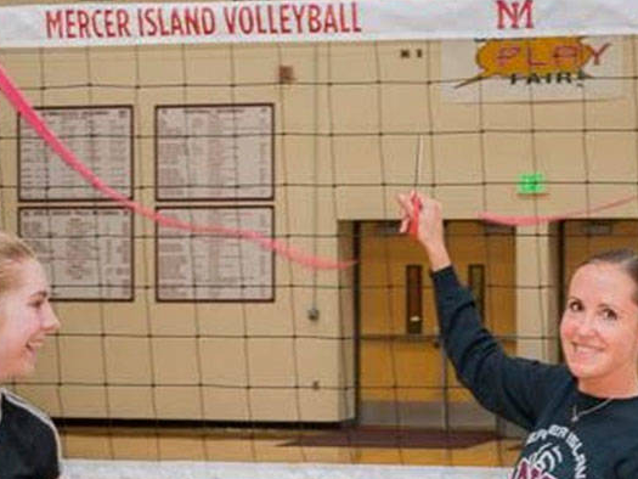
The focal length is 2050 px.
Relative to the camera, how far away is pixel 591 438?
3.24 m

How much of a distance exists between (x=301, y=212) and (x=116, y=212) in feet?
5.20

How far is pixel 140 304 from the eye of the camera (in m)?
17.4

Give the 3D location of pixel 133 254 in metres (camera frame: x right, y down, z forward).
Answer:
(-1.57, 0.13, 17.38)

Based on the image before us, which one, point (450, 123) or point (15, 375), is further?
point (450, 123)

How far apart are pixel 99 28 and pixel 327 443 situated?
9723mm

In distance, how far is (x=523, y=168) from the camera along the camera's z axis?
16555 millimetres

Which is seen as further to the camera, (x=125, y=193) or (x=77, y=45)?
(x=125, y=193)

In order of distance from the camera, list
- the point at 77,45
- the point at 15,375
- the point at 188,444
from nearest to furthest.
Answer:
the point at 15,375
the point at 77,45
the point at 188,444

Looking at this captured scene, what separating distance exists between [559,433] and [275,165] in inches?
544

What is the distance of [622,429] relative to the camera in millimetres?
3228

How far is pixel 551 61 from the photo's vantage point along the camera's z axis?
54.0 ft

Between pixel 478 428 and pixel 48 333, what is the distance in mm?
14153

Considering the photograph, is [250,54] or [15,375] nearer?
[15,375]

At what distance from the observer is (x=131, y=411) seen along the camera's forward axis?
17.6 m

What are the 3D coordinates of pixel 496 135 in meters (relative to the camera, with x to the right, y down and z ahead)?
(1.44, -0.84, 16.68)

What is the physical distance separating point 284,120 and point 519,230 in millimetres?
2142

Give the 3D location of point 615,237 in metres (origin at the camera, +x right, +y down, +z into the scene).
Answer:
(2.40, -0.02, 16.57)

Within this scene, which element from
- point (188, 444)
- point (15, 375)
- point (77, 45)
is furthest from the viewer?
point (188, 444)

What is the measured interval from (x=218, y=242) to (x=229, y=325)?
72 cm

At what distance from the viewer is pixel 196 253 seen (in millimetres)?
17289

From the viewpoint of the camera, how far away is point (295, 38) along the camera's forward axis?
612cm

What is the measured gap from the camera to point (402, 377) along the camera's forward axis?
56.2 ft
